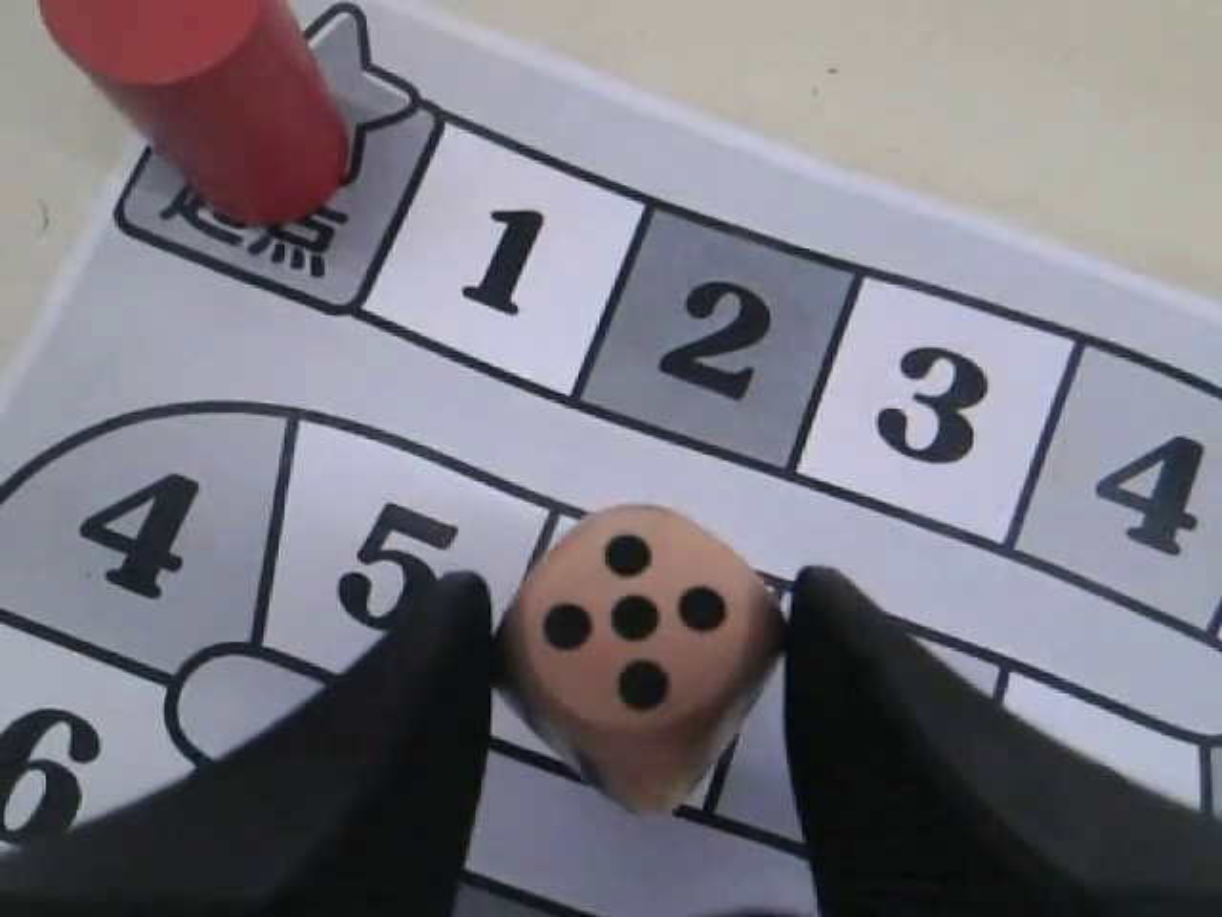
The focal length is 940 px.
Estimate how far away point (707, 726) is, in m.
0.107
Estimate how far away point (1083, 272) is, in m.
0.199
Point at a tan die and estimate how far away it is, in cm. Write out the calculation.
Pixel: (638, 639)
Edge pixels: (561, 755), (713, 537)
Span in pixels = √((713 − 561)² + (755 − 537)²) = 266 px
Physical span ≈ 3.1 cm
Depth = focal length × physical span / span in pixels = 940 × 3.1 / 266 = 11.0 cm
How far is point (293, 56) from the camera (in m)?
0.156
